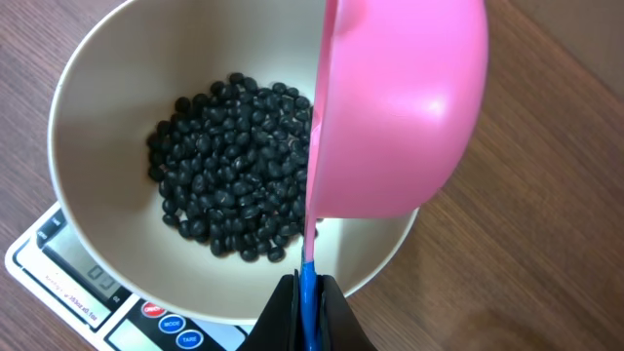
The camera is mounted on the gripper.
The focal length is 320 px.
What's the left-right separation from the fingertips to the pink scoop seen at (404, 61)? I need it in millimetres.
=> Around 21 millimetres right.
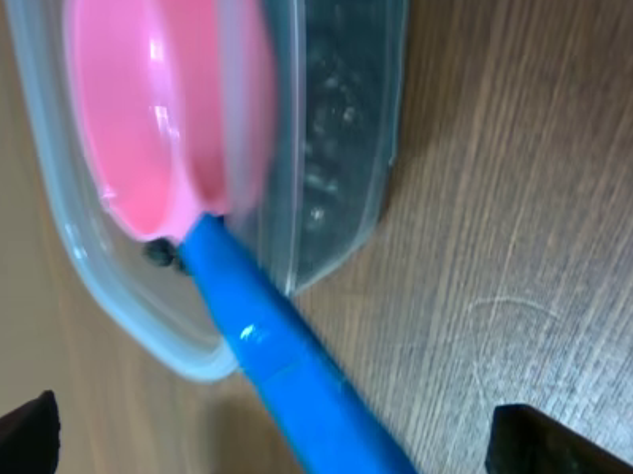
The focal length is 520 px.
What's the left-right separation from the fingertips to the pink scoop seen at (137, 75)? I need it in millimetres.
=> Around 44 millimetres left.
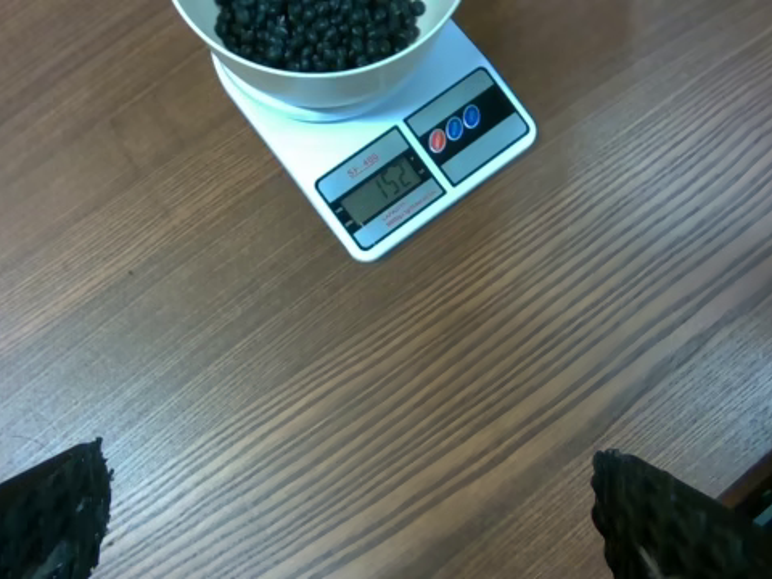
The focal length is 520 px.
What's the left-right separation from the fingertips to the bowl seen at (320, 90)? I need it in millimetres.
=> Around 23 millimetres left.
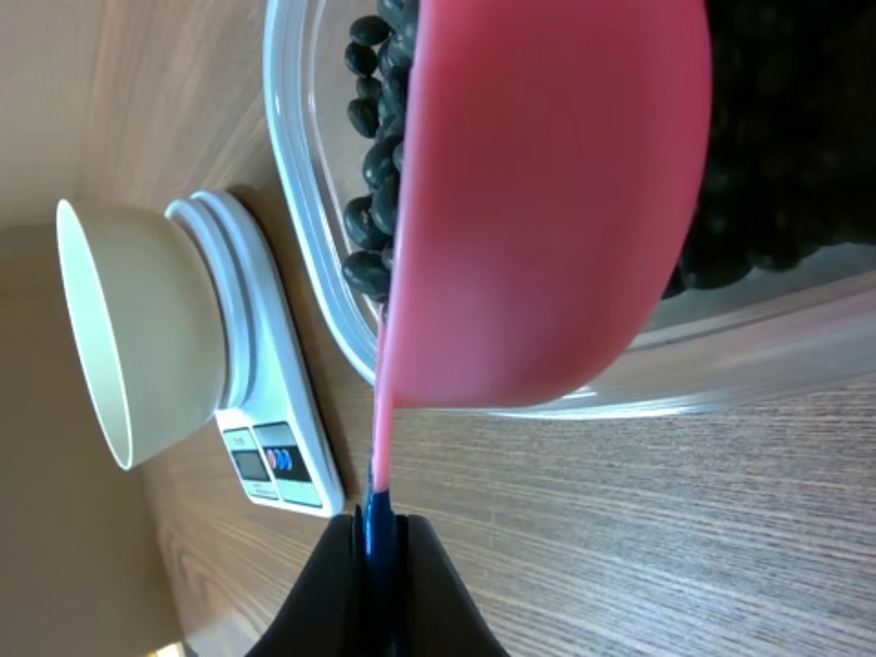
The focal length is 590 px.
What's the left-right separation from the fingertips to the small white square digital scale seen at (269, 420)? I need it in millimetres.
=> Around 72 millimetres left.
